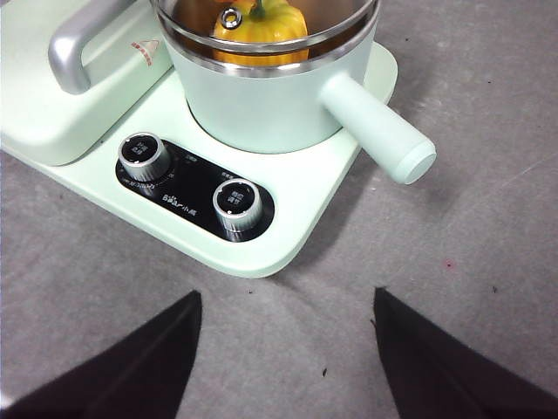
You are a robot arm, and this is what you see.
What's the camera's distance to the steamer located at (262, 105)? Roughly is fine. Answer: Roughly 10 in
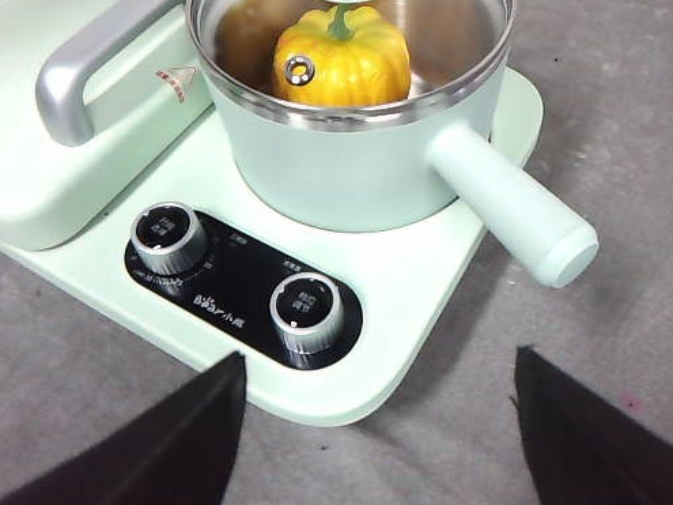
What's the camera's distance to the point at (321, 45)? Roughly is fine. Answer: Roughly 13 in
